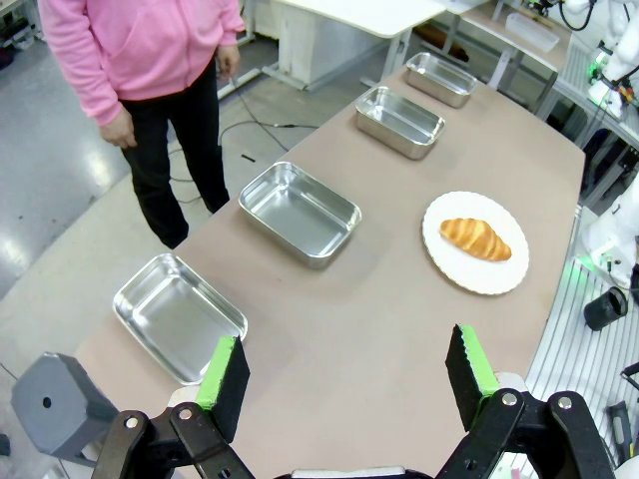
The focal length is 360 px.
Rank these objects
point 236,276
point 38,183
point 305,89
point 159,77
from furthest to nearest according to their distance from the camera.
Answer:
1. point 305,89
2. point 38,183
3. point 159,77
4. point 236,276

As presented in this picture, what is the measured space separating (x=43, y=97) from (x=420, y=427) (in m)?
3.200

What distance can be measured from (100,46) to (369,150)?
661 mm

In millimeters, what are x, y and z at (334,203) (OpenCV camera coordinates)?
(26, -71, 611)

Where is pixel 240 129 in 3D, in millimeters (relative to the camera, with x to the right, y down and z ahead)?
(-463, -675, 2008)

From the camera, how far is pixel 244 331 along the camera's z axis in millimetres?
481

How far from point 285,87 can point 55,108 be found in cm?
174.1

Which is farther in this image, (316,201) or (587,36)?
(587,36)

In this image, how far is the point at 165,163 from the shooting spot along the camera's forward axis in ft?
3.588

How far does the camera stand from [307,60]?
2045 mm

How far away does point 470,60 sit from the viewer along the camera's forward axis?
2691 mm

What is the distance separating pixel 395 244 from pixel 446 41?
2503mm

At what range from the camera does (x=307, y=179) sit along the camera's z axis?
2.029ft

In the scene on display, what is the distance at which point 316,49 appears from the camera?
1989 mm

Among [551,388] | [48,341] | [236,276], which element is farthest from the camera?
[48,341]

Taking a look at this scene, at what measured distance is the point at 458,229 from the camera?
624mm

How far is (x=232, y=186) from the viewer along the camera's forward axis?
5.886ft

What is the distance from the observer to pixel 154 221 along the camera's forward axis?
4.360ft

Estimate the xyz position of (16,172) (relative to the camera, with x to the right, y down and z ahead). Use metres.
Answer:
(-1.962, -0.472, 1.718)

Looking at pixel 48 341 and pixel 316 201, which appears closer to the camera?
pixel 316 201

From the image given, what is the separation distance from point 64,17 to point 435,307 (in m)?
0.895

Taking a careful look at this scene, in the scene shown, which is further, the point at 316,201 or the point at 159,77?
the point at 159,77

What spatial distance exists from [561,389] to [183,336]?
79.1 cm
